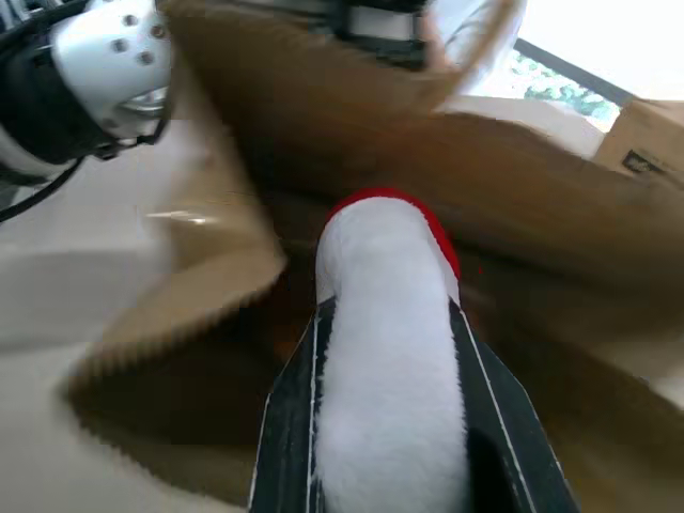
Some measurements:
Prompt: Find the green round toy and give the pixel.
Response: I'd need a view that shows the green round toy, and this one doesn't.

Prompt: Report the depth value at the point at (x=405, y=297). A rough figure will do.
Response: 65 mm.

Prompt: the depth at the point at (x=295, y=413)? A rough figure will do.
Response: 60 mm.

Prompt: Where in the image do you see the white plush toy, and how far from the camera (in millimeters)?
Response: (x=391, y=363), 58 mm

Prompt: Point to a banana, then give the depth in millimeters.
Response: I can't answer that: there isn't a banana in the photo.

